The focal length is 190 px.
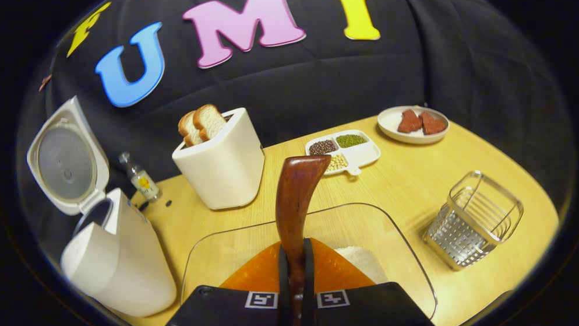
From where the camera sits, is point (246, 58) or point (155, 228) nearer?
point (155, 228)

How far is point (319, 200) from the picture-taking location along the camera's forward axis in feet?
1.040

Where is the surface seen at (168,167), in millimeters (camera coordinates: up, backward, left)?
(-22, -615, 472)

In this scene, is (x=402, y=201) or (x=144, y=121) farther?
(x=144, y=121)

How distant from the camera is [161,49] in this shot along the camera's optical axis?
393 millimetres

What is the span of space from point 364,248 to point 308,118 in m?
0.535

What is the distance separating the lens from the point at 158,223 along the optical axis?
0.373 metres

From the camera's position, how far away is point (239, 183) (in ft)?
1.088

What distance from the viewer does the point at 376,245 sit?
20.6 centimetres

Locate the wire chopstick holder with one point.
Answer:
(474, 220)

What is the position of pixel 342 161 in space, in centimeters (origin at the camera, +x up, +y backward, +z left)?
(0.2, -37.4, -10.8)

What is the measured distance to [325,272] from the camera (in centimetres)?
8.8

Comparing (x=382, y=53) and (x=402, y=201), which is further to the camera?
(x=382, y=53)

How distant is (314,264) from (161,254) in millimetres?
300

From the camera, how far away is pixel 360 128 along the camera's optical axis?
49.1 cm

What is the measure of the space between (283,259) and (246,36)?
0.639 metres

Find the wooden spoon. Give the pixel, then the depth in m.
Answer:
(293, 202), 0.101 m

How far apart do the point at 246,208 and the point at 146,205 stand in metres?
0.407

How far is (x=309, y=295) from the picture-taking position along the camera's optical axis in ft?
0.218
